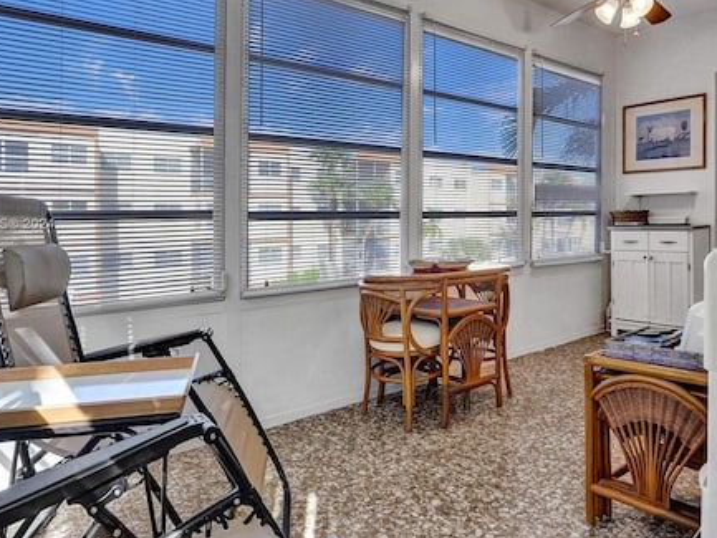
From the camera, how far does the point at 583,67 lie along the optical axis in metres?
5.03

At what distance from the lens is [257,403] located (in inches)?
122

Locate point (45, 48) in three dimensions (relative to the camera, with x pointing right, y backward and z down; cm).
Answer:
(-136, -232, -96)

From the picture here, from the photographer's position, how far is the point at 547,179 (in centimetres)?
481

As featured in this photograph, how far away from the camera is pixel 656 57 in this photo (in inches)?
203

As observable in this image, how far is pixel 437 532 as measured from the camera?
207cm

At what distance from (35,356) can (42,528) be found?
0.71m

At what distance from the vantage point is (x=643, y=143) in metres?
5.33

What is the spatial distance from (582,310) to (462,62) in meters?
2.68

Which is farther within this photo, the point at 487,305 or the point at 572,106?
the point at 572,106

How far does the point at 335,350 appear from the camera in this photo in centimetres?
342

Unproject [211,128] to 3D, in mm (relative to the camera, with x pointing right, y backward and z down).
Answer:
(-774, -2821, -746)

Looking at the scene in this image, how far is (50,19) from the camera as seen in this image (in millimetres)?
2315

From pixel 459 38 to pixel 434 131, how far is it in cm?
77

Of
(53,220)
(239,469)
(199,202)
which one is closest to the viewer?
(239,469)

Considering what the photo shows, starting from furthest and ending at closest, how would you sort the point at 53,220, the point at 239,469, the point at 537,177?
the point at 537,177
the point at 53,220
the point at 239,469

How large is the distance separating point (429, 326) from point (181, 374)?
1.93m

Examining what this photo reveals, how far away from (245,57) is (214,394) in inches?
70.3

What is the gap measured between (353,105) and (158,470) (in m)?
2.28

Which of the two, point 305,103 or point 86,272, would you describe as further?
point 305,103

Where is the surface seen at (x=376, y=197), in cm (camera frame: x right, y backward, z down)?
(12, -355, -48)

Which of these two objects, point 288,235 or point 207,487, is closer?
point 207,487

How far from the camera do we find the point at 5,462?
2.35m
